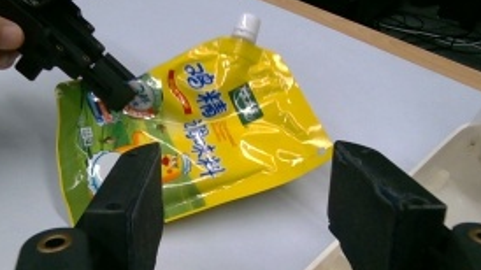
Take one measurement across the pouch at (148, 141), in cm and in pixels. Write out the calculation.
True size: about 20.4 cm
Opposite edges: (59, 170), (302, 94)
Apparent size = sqrt((302 - 59)^2 + (170 - 94)^2) = 255 px
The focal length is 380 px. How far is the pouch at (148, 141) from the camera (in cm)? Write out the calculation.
Distance from the camera = focal length * true size / apparent size = 380 * 20.4 / 255 = 30.4 cm
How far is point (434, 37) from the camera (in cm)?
180.9
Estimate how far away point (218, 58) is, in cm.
30.9
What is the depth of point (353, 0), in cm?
165.9
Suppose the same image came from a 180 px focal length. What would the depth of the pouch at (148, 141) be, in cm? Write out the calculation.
Distance from the camera = focal length * true size / apparent size = 180 * 20.4 / 255 = 14.4 cm
